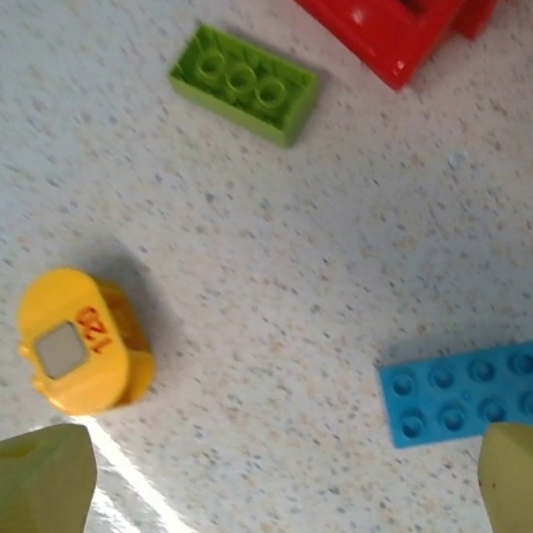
**In a 180-degree rotated copy of this photo, is the gripper to the right of the orange lego located at <84, 343>?**
no

**Starting at the middle of the photo, does the path to the orange lego located at <84, 343> head away from or towards the right border?**
away from

